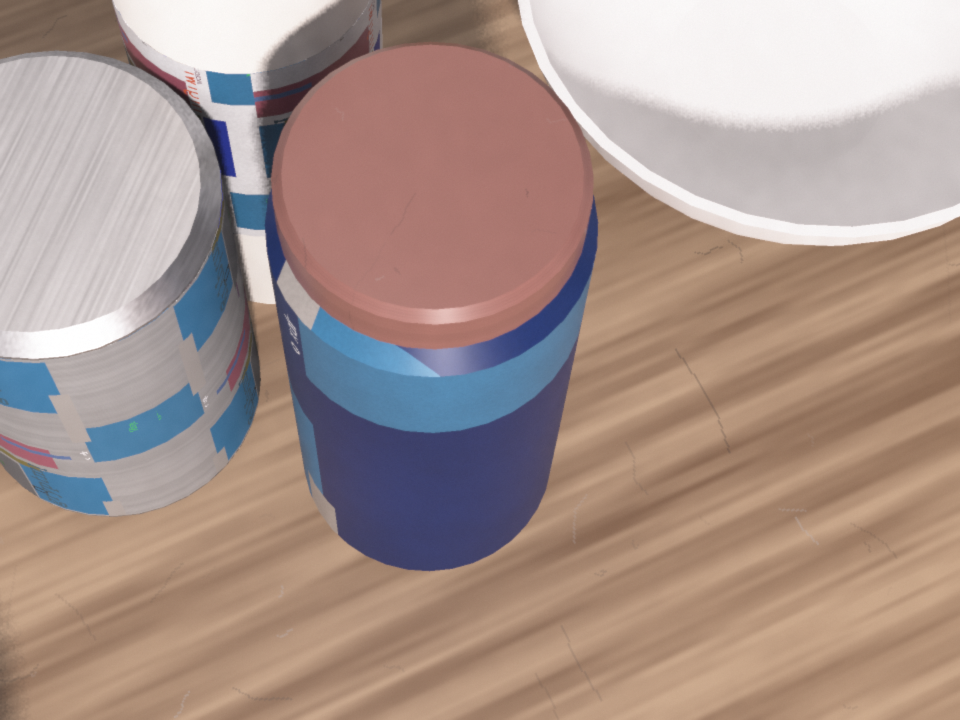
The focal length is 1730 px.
(1) Compare the jar at 430,295 with point 586,472: which one is closer to the camera?
[A] the jar at 430,295
[B] point 586,472
Solution: [A]
(2) How far back from the lens is the can at 115,290?
[A] 355 mm
[B] 128 mm
[C] 213 mm
Solution: [A]
(3) Which is farther out, point 692,707 or point 709,63?
[A] point 692,707
[B] point 709,63
Solution: [B]
(4) camera to point 547,609 distance pls
[A] 286 mm
[B] 690 mm
[C] 444 mm
Solution: [C]
